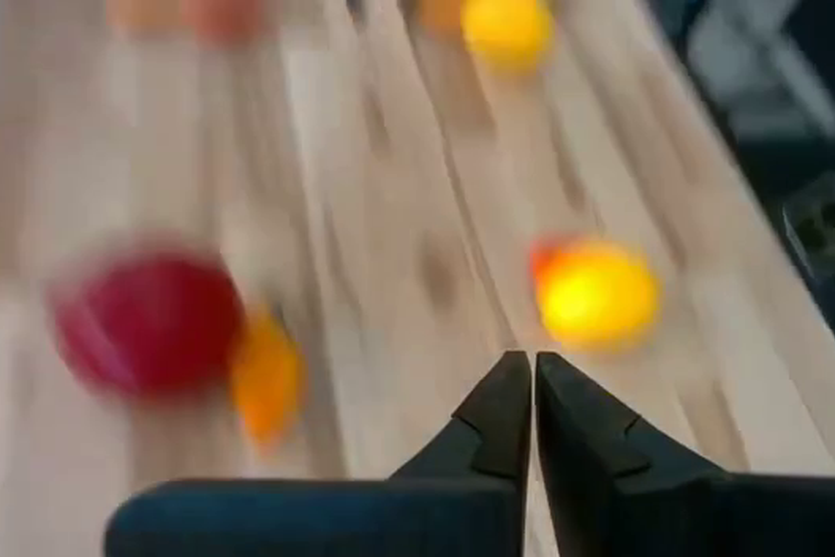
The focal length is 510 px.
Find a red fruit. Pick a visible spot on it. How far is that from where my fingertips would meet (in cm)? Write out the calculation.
Where the fingertips would meet: at (536, 378), depth ≈ 11.0 cm
Red fruit: at (149, 317), depth ≈ 19.1 cm
Forward = object depth - fingertip depth = 19.1 - 11.0 = 8.1 cm
Right of the fingertips ≈ -13.8 cm
Down from the fingertips ≈ -0.9 cm
Distance = sqrt(forward^2 + right^2 + down^2) = sqrt(8.1^2 + (-13.8)^2 + (-0.9)^2) = 16.0 cm
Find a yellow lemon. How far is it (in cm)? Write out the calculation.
Pixel: (508, 24)
Edges: (465, 35), (551, 35)
Size in the image = 551 - 465 = 86 px
True size ≈ 6.2 cm
Depth = focal length * true size / size in the image = 510 * 6.2 / 86 = 36.8 cm
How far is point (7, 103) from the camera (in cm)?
28.0
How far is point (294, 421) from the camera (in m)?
0.238
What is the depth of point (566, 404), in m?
0.078
